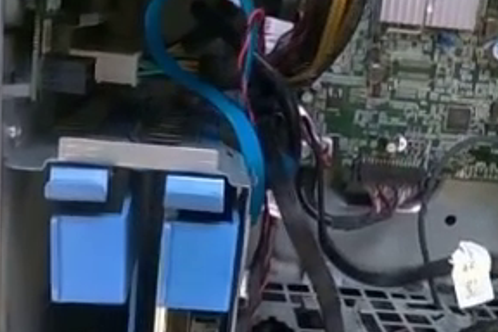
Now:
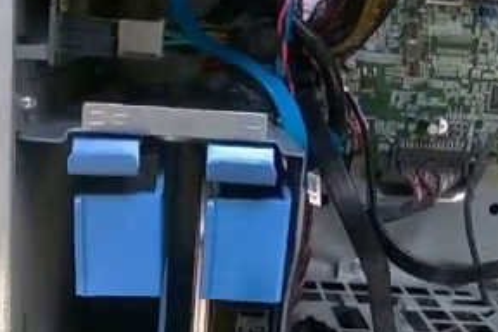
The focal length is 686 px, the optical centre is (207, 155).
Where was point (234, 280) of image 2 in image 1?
[187, 292]
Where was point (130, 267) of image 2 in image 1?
[99, 278]
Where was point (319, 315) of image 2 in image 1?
[280, 316]
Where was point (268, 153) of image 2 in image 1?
[219, 183]
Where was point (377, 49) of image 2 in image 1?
[343, 71]
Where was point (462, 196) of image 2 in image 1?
[418, 208]
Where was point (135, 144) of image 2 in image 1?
[104, 174]
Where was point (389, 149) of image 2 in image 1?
[352, 164]
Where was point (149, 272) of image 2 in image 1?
[115, 283]
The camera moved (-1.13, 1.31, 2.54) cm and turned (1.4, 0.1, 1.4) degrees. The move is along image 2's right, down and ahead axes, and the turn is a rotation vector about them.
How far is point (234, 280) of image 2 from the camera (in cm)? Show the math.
Same point in image 1: (187, 292)
Lens distortion: small
Without the rotation = (187, 292) rotated by (-1.4, -0.1, -1.4) degrees = (189, 310)
Parallax in x = 189 − 234 = -45 px
Pixels from centre = 189 − 207 = -18 px
Depth = (focal length × move right − pixels from centre × move ahead) ÷ parallax = (686 × (-1.13) − (-18) × 2.54) ÷ (-45) = (-775.18 − (-45.72)) ÷ (-45) = -729.46 ÷ (-45) = 16.2 cm
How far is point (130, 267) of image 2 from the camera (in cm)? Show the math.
Same point in image 1: (99, 278)
Lens distortion: small
Without the rotation = (99, 278) rotated by (-1.4, -0.1, -1.4) degrees = (101, 298)
Parallax in y = 298 − 267 = 31 px
Pixels from centre = 298 − 155 = 143 px
Depth = (focal length × move down − pixels from centre × move ahead) ÷ parallax = (686 × 1.31 − 143 × 2.54) ÷ 31 = (898.66 − 363.22) ÷ 31 = 535.44 ÷ 31 = 17.3 cm
